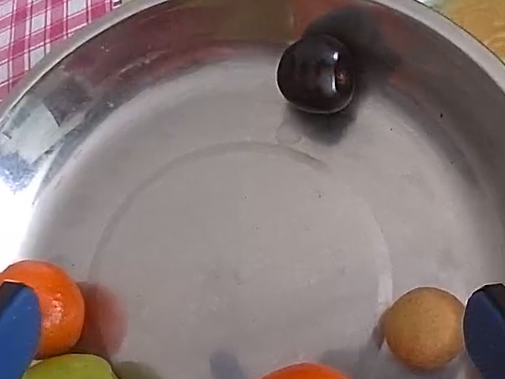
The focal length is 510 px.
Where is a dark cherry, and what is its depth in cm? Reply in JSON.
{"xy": [315, 72], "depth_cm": 18.0}
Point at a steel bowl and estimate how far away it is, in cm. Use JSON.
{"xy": [237, 238], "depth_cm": 18.3}
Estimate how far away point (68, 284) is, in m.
0.169
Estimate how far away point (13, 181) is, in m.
0.201
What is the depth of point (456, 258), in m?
0.157
